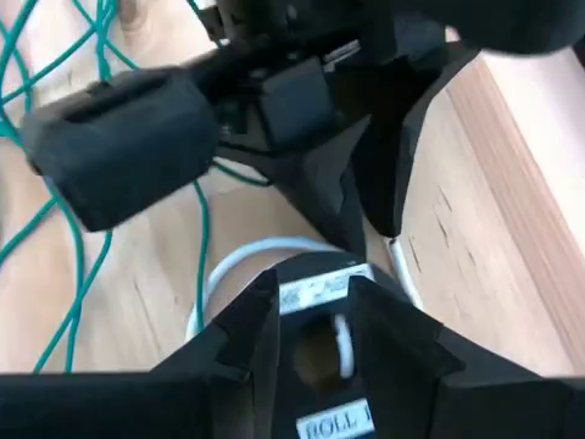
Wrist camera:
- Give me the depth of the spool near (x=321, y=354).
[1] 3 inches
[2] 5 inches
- 2
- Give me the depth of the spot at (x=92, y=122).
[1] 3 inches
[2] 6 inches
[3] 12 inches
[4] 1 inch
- 1
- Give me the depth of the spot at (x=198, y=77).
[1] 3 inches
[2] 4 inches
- 2
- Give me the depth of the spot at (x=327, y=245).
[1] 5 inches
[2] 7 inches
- 2
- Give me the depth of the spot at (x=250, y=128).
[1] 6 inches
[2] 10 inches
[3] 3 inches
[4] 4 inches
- 4
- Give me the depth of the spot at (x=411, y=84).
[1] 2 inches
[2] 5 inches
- 2
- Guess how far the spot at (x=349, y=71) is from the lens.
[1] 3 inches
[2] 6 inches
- 2
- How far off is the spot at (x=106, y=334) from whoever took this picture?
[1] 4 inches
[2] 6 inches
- 2
